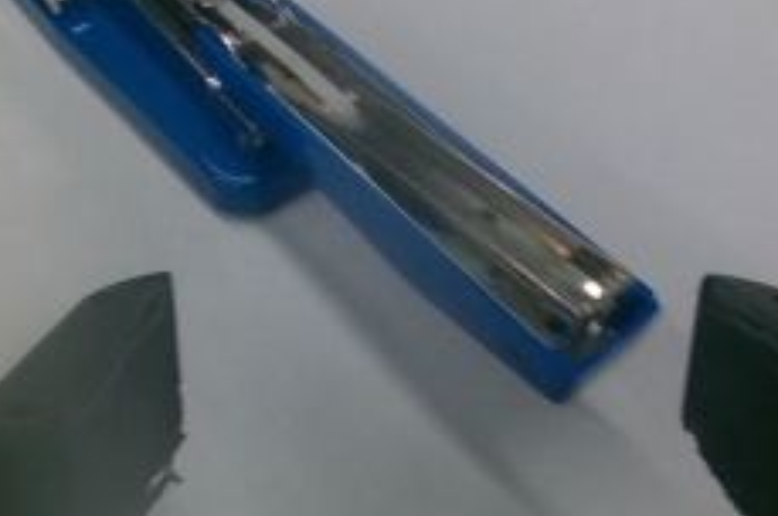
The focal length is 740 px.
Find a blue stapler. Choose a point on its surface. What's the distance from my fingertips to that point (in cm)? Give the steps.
Where the fingertips would meet: pixel (424, 314), depth ~ 11.2 cm
Blue stapler: pixel (270, 113), depth ~ 15.9 cm
Ahead = object depth - fingertip depth = 15.9 - 11.2 = 4.7 cm
Right of the fingertips ~ -2.9 cm
Down from the fingertips ~ -4.0 cm
Straight-line distance = sqrt(ahead**2 + right**2 + down**2) = sqrt(4.7**2 + (-2.9)**2 + (-4.0)**2) = 6.8 cm
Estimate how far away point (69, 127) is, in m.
0.19
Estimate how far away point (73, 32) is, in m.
0.20
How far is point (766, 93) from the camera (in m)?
0.21
